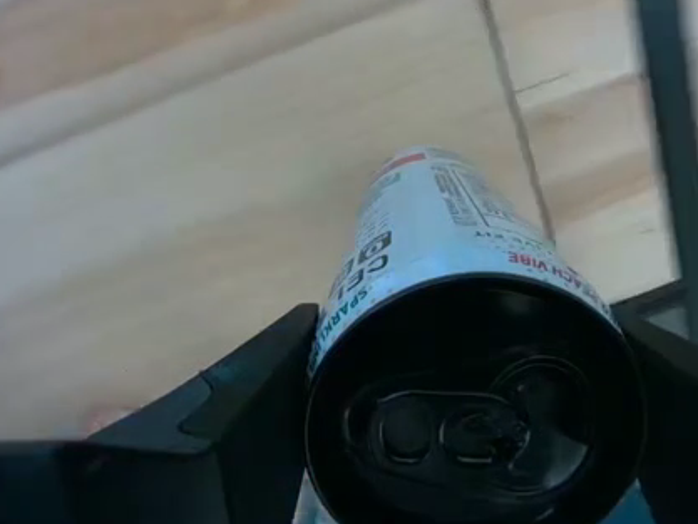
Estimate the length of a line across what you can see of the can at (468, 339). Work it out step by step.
Physical size ≈ 4.6 cm
Edge pixels: (315, 339), (623, 339)
Apparent size = 623 - 315 = 308 px
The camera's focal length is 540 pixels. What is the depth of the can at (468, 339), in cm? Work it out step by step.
Distance from the camera = focal length × physical size / apparent size = 540 × 4.6 / 308 = 8.1 cm
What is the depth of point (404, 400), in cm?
7.8
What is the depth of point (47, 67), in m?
0.25
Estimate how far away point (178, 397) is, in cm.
6.7
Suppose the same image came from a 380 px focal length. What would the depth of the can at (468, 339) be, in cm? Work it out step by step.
Distance from the camera = focal length × physical size / apparent size = 380 × 4.6 / 308 = 5.7 cm
